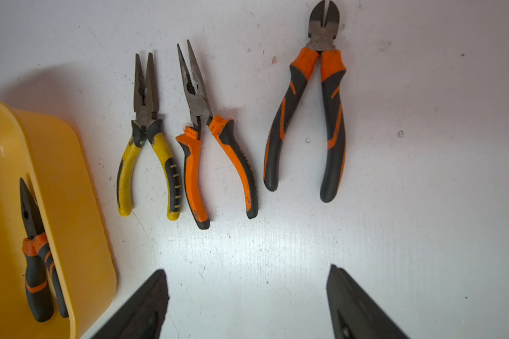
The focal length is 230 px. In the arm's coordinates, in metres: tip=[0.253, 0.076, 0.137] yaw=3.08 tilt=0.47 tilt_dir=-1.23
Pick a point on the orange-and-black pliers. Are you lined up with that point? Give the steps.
Orange-and-black pliers: at (323, 30)
Where the gripper would land: (280, 203)
Gap right in the picture ≈ 0.036 m
Gap up in the picture ≈ 0.145 m
Picture right, in the arm's axes = (cos(yaw), sin(yaw)) = (cos(3.08), sin(3.08)) = (-0.998, 0.062)
Picture up, in the arm's axes = (-sin(yaw), cos(yaw)) = (-0.062, -0.998)
Move = gap right * picture right + gap up * picture up = 0.036 * (-0.998, 0.062) + 0.145 * (-0.062, -0.998) = (-0.045, -0.142) m
Target = tip + move = (0.253, 0.076) + (-0.045, -0.142) = (0.208, -0.066) m
Distance to move = sqrt((-0.045)^2 + (-0.142)^2) = 0.149 m
Lined up (within 0.02 m)? 0.149 >= 0.02, so no
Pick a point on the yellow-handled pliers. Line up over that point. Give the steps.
Yellow-handled pliers: at (146, 125)
Where the gripper would land: (280, 203)
Gap right in the picture ≈ -0.138 m
Gap up in the picture ≈ 0.072 m
Picture right, in the arm's axes = (cos(yaw), sin(yaw)) = (cos(3.08), sin(3.08)) = (-0.998, 0.062)
Picture up, in the arm's axes = (-sin(yaw), cos(yaw)) = (-0.062, -0.998)
Move = gap right * picture right + gap up * picture up = -0.138 * (-0.998, 0.062) + 0.072 * (-0.062, -0.998) = (0.133, -0.080) m
Target = tip + move = (0.253, 0.076) + (0.133, -0.080) = (0.386, -0.004) m
Distance to move = sqrt(0.133^2 + (-0.080)^2) = 0.155 m
Lined up already (within 0.02 m)? 0.155 >= 0.02, so no
